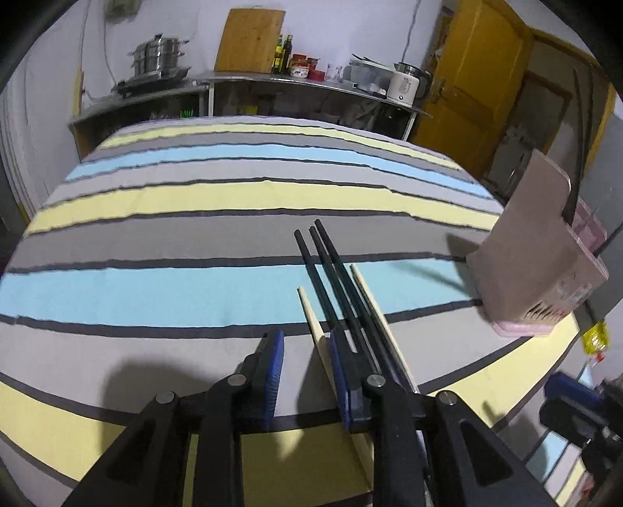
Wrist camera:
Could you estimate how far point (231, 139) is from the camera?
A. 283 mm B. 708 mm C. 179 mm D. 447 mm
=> A. 283 mm
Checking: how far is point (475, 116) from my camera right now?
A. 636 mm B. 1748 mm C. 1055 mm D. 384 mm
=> C. 1055 mm
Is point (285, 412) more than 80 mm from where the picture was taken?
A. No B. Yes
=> B. Yes
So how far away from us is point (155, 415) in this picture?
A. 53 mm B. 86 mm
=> A. 53 mm
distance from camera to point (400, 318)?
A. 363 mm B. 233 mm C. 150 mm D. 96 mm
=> C. 150 mm
